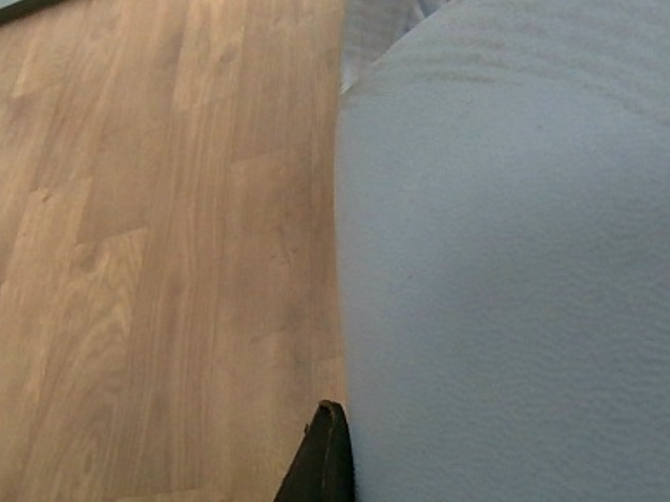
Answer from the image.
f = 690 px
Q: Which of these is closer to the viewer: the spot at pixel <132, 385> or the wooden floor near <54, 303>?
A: the spot at pixel <132, 385>
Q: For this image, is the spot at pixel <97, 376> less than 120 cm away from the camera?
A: yes
